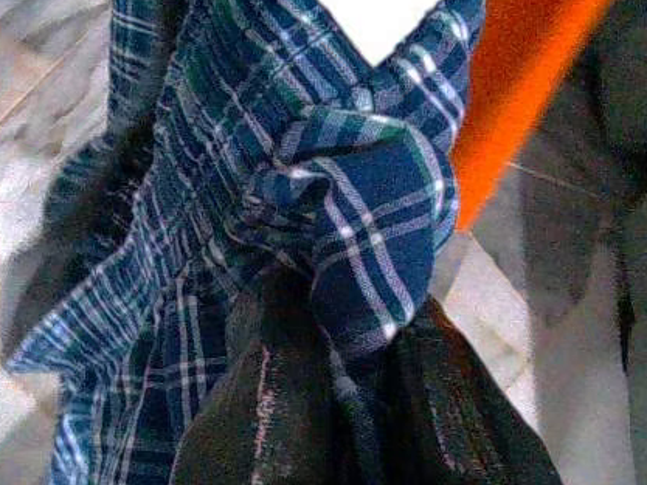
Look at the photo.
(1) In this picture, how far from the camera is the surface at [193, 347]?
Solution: 11.0 cm
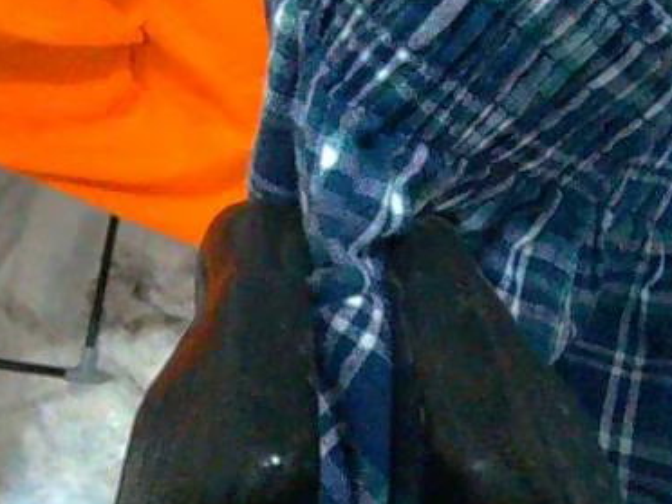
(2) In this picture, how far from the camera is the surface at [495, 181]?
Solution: 9.5 cm
